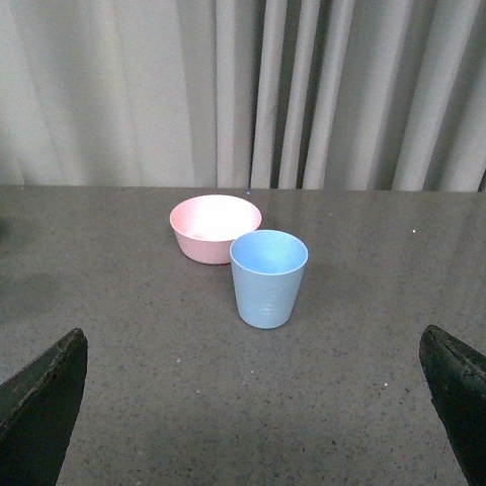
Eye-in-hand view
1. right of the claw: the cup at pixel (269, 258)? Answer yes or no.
yes
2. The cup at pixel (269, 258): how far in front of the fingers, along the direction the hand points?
29.7 centimeters
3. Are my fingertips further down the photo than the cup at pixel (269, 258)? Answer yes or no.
yes
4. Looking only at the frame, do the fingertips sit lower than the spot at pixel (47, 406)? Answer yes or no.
no
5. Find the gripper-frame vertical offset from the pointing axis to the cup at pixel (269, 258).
down: 15.9 centimeters
